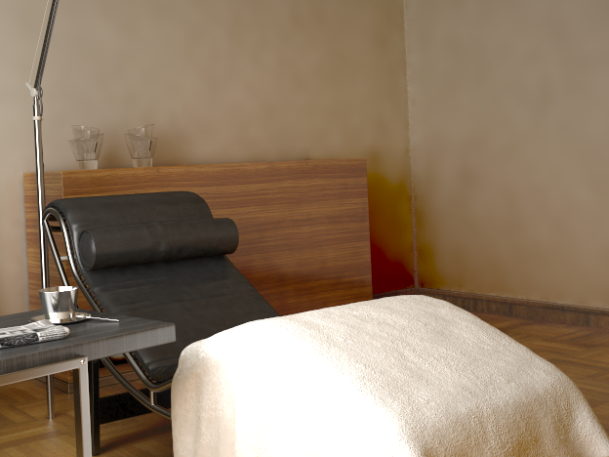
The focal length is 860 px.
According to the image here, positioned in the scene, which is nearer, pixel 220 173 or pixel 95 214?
pixel 95 214

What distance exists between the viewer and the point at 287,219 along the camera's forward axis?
414 centimetres

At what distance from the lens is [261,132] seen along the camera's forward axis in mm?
4570

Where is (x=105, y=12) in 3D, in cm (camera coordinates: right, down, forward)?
(-94, -102, 397)

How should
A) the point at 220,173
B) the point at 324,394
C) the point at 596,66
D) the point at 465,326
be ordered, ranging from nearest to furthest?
the point at 324,394, the point at 465,326, the point at 220,173, the point at 596,66

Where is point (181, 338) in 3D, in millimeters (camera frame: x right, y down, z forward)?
(-374, 331, 2617)

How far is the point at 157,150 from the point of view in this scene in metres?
4.18

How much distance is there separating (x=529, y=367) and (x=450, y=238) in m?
3.11

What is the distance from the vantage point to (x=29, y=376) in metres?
1.73

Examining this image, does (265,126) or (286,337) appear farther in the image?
(265,126)

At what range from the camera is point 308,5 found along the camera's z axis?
4.75 metres

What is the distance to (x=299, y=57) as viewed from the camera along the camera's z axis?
186 inches

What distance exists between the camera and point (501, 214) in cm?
482

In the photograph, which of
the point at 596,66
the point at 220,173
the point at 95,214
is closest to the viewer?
the point at 95,214

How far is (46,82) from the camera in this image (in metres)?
3.80

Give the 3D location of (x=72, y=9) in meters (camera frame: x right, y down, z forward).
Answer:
(-1.07, -1.01, 3.87)

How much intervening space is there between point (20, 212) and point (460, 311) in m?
2.25

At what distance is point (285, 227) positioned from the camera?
13.6ft

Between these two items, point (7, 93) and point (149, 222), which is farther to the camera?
point (7, 93)

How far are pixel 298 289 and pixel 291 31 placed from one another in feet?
4.78

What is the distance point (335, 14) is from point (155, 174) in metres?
1.76

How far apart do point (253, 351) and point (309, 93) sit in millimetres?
2975

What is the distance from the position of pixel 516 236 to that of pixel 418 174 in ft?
2.55
